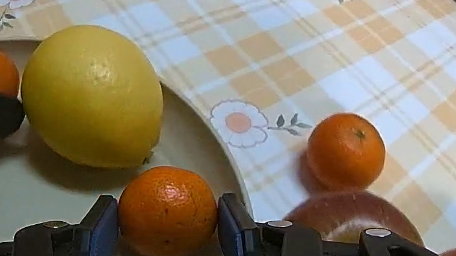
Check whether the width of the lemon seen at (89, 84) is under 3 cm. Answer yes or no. no
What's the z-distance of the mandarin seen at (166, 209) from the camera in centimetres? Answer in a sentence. Seen from the camera, the mandarin seen at (166, 209) lies at a depth of 13.3 cm.
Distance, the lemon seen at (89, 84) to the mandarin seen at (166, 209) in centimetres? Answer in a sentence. Measured point to point, the lemon seen at (89, 84) and the mandarin seen at (166, 209) are 5.9 cm apart.
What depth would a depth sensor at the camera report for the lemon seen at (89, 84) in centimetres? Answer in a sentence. The camera is separated from the lemon seen at (89, 84) by 16.6 cm.
